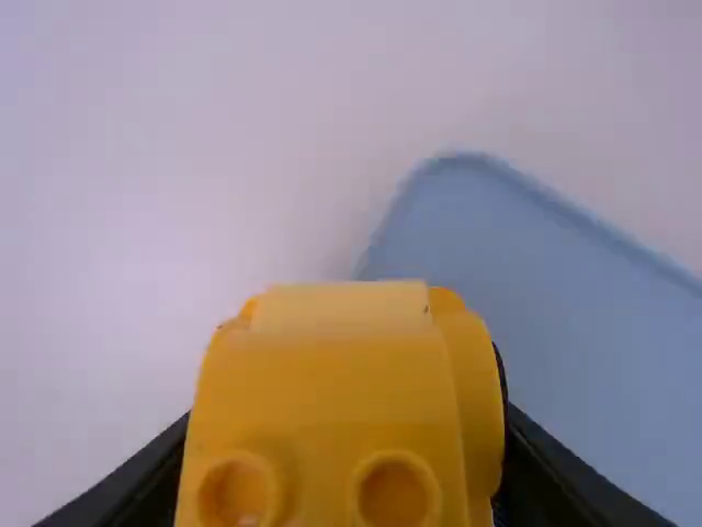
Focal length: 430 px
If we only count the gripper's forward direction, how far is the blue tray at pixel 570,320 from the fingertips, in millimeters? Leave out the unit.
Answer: 104
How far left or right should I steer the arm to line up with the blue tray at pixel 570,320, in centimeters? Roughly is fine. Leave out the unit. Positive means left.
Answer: -10
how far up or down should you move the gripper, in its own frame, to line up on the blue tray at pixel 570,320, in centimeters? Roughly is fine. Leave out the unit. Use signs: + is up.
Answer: -4
